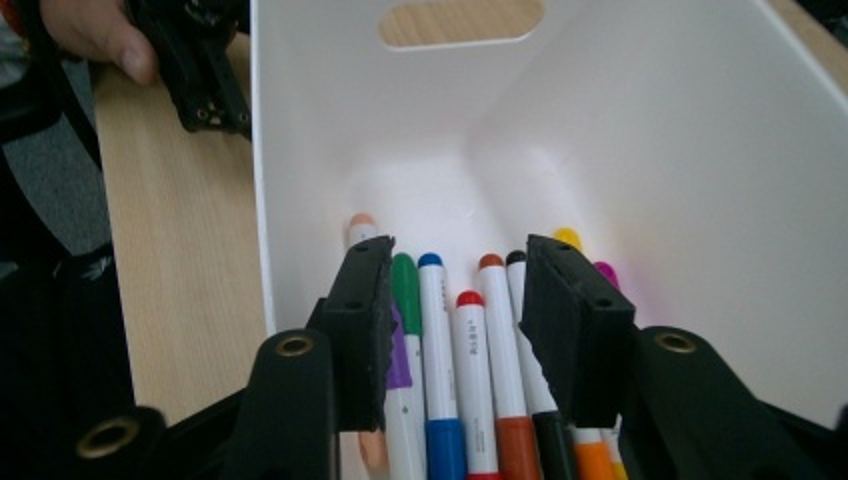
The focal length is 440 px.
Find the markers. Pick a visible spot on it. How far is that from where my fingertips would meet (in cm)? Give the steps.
Where the fingertips would meet: at (457, 265), depth ≈ 11.2 cm
Markers: at (471, 369), depth ≈ 21.7 cm
Forward = object depth - fingertip depth = 21.7 - 11.2 = 10.5 cm
Right of the fingertips ≈ 1.5 cm
Down from the fingertips ≈ 5.8 cm
Straight-line distance = √(forward² + right² + down²) = √(10.5² + 1.5² + 5.8²) = 12.1 cm
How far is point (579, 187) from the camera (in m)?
0.280
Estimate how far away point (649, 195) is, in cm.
23.1
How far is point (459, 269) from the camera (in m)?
0.260
